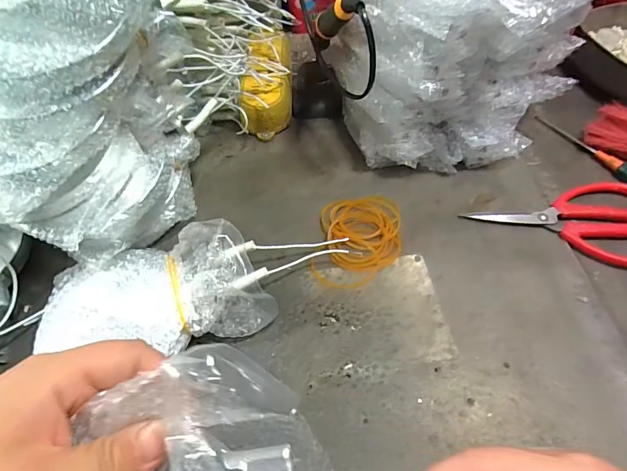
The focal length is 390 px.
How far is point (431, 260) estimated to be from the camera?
1.069ft

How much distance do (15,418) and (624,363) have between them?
13.78 inches

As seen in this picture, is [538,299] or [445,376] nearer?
[445,376]

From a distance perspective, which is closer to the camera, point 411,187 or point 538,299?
point 538,299

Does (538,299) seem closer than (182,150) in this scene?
Yes

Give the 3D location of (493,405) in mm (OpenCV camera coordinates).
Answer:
(119, 112, 258)

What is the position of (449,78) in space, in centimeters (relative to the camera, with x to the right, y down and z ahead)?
(11.8, -13.6, 33.9)

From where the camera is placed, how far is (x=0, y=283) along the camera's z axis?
31.0cm

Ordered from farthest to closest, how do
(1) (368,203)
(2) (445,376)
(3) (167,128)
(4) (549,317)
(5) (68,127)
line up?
(1) (368,203)
(3) (167,128)
(4) (549,317)
(2) (445,376)
(5) (68,127)

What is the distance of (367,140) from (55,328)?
0.313 meters

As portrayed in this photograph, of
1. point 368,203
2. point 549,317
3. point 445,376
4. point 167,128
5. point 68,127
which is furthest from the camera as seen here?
point 368,203

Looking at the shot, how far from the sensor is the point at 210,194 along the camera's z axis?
39.5 centimetres

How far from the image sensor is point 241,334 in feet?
0.943

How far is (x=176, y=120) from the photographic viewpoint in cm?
33.9

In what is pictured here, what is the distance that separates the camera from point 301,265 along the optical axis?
33.2cm

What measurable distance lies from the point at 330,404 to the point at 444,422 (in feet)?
0.244

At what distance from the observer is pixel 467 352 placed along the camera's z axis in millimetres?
280

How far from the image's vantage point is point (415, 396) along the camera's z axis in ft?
0.860

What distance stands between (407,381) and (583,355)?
4.95 inches

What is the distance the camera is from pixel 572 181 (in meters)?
0.378

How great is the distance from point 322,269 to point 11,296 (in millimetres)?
251

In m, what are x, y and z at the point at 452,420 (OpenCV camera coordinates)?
(0.090, 0.120, 0.254)

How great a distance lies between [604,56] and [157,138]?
48.3 cm
